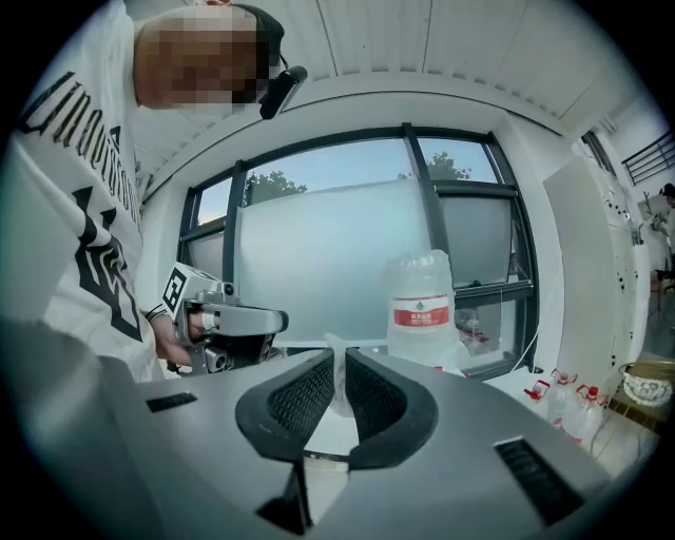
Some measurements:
[INFO] deeper object, point column 369, row 322 vs the red label at column 427, row 307: point column 369, row 322
[INFO] deeper object, point column 266, row 338 vs the thin slit at column 340, row 360: point column 266, row 338
[INFO] deeper object, point column 379, row 168 vs point column 203, row 306: point column 379, row 168
[INFO] point column 470, row 208 observed depth: 103.3 cm
[INFO] point column 411, row 164 depth from viewpoint: 114.2 cm
